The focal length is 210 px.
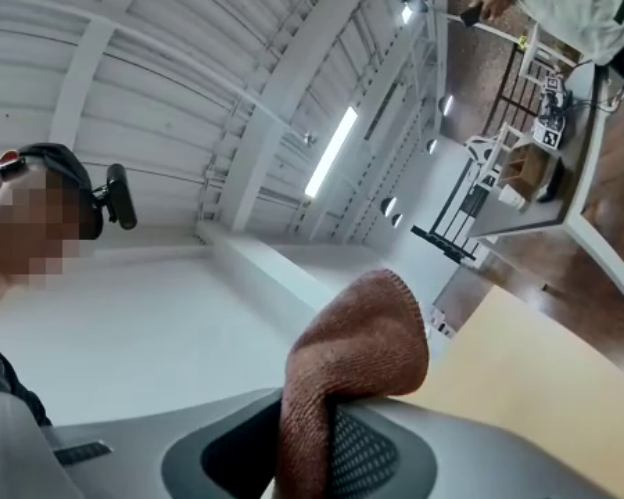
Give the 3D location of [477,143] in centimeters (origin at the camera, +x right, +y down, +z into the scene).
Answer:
(179.7, -122.1, 187.7)

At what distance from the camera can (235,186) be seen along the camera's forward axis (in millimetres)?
1695

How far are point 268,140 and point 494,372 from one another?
1.814 meters

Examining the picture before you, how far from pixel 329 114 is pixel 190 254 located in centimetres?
212.7

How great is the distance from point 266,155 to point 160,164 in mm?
792

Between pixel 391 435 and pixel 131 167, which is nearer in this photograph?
pixel 391 435

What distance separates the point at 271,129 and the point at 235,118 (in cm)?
31.4

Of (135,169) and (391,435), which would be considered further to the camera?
(135,169)

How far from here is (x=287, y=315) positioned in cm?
137.3

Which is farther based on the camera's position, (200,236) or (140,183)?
(200,236)

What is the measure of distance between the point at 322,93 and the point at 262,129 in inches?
39.04

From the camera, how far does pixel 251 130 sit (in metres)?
1.596

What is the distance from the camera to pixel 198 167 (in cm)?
148.9

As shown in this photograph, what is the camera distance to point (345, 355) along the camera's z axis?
0.079 metres

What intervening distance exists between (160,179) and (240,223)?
724 millimetres

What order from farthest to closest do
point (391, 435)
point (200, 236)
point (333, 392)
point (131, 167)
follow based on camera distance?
1. point (200, 236)
2. point (131, 167)
3. point (333, 392)
4. point (391, 435)

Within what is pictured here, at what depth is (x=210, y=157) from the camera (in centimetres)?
152.5

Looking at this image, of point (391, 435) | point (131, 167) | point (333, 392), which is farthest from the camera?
point (131, 167)

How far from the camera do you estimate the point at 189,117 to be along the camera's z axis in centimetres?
122.8

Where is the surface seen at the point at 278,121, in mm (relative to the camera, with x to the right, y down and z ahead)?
(-257, -997, 1519)

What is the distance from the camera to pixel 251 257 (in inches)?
59.90

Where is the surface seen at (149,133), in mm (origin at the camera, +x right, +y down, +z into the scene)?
(-1017, -767, 1072)

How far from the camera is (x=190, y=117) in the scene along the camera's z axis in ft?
4.051
